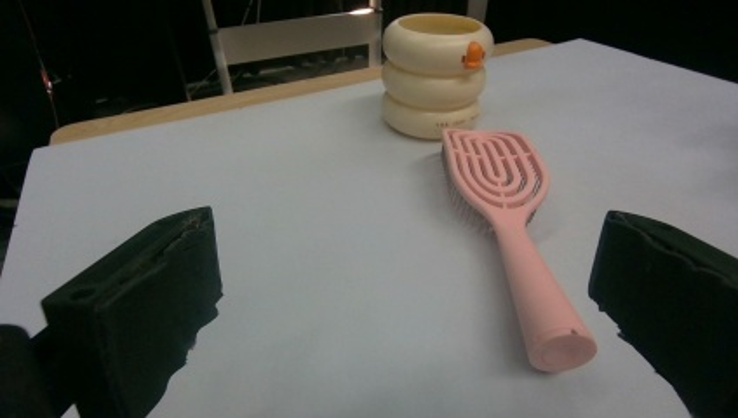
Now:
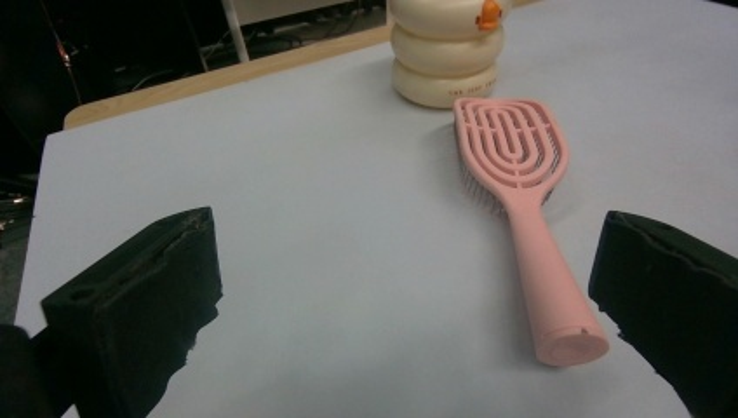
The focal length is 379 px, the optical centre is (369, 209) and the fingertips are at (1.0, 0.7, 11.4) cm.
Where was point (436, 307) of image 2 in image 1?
[428, 317]
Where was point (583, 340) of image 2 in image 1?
[573, 341]
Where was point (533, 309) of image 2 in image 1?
[524, 314]
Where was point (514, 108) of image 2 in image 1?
[497, 139]
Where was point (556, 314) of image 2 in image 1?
[545, 317]
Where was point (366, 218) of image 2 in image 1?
[357, 235]
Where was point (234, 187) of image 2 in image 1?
[225, 203]
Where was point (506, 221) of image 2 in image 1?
[494, 240]
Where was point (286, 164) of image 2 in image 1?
[278, 184]
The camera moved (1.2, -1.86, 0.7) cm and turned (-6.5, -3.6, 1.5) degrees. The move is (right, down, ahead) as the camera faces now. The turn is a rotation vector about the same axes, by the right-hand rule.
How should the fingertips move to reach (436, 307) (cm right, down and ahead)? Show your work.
Same point in image 1: (428, 317)
Lens distortion: small
Corrected for the turn = (428, 317) rotated by (6.5, 3.6, -1.5) degrees = (453, 271)
Shift in y = 271 - 307 = -36 px
Pixels from centre = 271 - 209 = 62 px
Depth = (focal length * move down - pixels from centre * move ahead) / shift = (379 * (-1.86) - 62 * 0.7) / (-36) = (-704.94 - 43.4) / (-36) = -748.34 / (-36) = 20.8 cm
Right of the camera = (x - centre x) * depth / focal length = (436 - 369) * 20.8 / 379 = 3.7 cm
Down from the camera = (y - centre y) * depth / focal length = (307 - 209) * 20.8 / 379 = 5.4 cm
From the fingertips = (right, down, depth) - fingertips = (3.7, 5.4, 20.8) - (1.0, 0.7, 11.4) = (2.7, 4.7, 9.4) cm
Between the fingers? no
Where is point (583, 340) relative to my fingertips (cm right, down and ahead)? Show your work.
Same point in image 1: (573, 341)
Lens distortion: small
Corrected for the turn = (573, 341) rotated by (6.5, 3.6, -1.5) degrees = (601, 293)
Shift in y = 293 - 340 = -47 px
Pixels from centre = 293 - 209 = 84 px
Depth = (focal length * move down - pixels from centre * move ahead) / shift = (379 * (-1.86) - 84 * 0.7) / (-47) = (-704.94 - 58.8) / (-47) = -763.74 / (-47) = 16.2 cm
Right of the camera = (x - centre x) * depth / focal length = (583 - 369) * 16.2 / 379 = 9.1 cm
Down from the camera = (y - centre y) * depth / focal length = (340 - 209) * 16.2 / 379 = 5.6 cm
From the fingertips = (right, down, depth) - fingertips = (9.1, 5.6, 16.2) - (1.0, 0.7, 11.4) = (8.1, 4.9, 4.8) cm
Between the fingers? no
